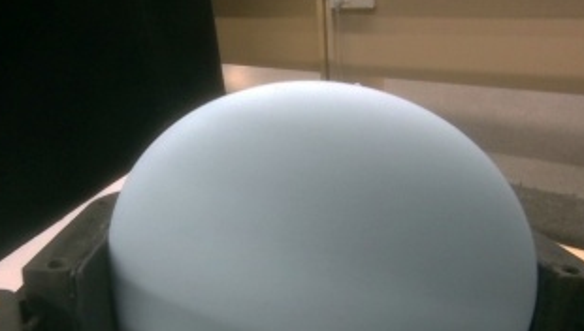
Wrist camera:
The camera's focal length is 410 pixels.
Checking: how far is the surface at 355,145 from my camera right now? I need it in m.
0.069
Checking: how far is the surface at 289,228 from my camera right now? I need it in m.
0.067
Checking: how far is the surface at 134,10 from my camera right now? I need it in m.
1.336
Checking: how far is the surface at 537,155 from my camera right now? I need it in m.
1.741
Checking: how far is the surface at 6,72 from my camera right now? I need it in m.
1.073
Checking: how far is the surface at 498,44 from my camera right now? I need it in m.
1.539
